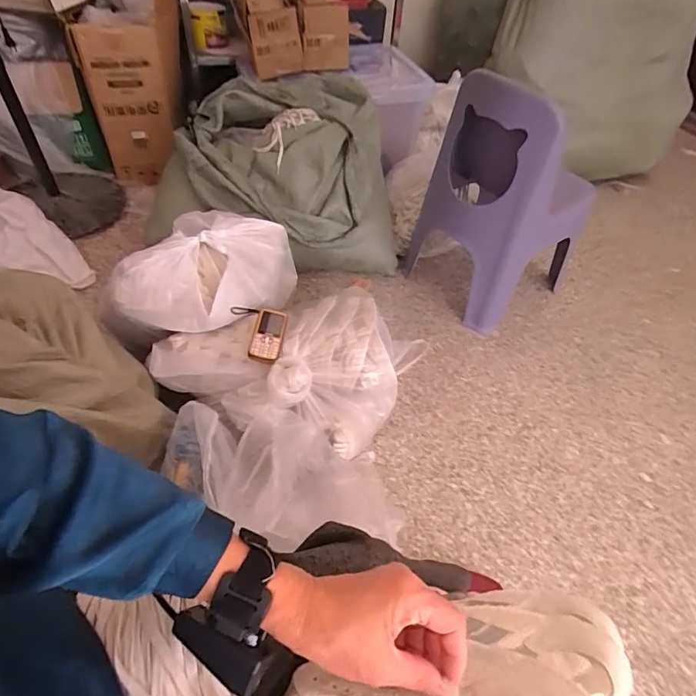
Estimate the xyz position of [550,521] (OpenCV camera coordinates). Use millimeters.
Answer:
(410, 351, 905)

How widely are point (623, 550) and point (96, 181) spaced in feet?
6.00

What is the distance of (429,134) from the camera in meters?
1.60

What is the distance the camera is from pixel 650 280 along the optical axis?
1403 mm

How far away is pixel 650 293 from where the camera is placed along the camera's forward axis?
4.499 ft

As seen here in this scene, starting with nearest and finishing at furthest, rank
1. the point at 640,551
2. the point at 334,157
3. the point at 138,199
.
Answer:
1. the point at 640,551
2. the point at 334,157
3. the point at 138,199

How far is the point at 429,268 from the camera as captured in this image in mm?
1384

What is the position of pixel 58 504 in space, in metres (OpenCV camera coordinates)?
(-0.180, 0.097, 0.278)

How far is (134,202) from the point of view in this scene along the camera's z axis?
1519mm

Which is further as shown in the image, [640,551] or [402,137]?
[402,137]

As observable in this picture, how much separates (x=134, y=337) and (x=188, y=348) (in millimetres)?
182

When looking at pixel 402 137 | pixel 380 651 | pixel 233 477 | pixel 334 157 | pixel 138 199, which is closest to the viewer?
pixel 380 651

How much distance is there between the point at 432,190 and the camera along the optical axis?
1.15m

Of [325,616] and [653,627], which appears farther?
[653,627]

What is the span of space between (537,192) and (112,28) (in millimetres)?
1325

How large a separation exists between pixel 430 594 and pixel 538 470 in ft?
2.52

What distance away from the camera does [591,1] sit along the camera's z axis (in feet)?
4.69

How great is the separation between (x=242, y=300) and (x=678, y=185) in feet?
6.09

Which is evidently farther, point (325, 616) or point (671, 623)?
point (671, 623)

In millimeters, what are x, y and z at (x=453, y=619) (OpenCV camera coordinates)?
(71, 183, 300)

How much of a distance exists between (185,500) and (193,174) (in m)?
1.06

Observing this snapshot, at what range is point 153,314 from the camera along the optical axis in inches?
33.05

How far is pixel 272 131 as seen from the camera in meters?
1.12
